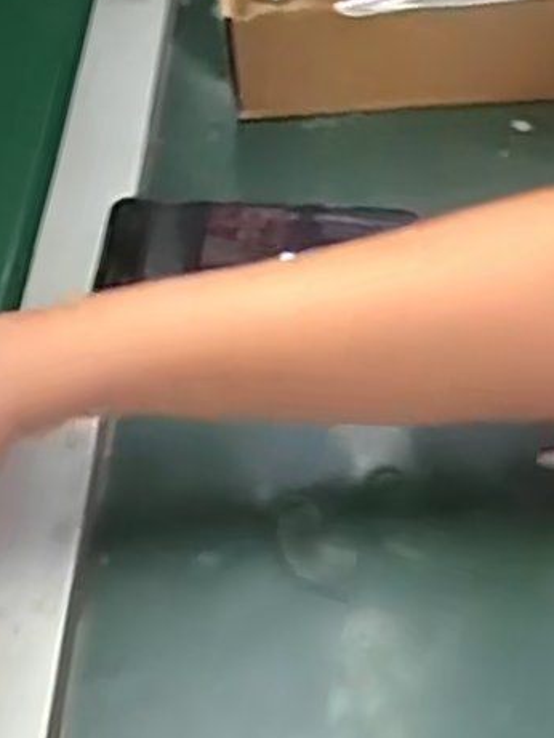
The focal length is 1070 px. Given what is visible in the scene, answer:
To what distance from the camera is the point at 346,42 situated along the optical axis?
0.58 metres

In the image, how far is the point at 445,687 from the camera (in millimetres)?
411

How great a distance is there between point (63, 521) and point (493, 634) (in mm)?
183

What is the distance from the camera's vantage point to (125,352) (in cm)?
39.0

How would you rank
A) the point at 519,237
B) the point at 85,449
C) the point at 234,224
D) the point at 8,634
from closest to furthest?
1. the point at 519,237
2. the point at 8,634
3. the point at 85,449
4. the point at 234,224

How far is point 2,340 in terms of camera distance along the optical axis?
15.29 inches

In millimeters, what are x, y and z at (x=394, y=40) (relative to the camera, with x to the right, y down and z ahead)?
(65, -181, 581)

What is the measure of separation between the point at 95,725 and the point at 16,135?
0.49 m

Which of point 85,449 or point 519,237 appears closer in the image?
point 519,237

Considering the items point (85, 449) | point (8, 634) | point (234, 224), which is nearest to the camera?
point (8, 634)

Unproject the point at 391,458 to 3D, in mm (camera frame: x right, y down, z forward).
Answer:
(52, 41, 496)

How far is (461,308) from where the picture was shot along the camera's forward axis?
0.39 m

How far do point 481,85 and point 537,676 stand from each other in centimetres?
34.3

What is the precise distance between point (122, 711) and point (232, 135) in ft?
1.12

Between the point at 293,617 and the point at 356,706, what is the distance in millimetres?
43

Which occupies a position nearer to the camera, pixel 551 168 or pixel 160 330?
pixel 160 330

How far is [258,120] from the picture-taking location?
0.62 meters

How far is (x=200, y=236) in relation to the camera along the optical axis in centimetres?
55.2

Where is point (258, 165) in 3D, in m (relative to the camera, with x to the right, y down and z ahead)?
(-0.011, -0.118, 0.612)

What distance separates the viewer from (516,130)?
0.61m

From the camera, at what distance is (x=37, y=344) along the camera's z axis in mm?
385

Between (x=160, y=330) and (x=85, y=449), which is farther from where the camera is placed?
(x=85, y=449)

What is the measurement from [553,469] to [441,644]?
98mm
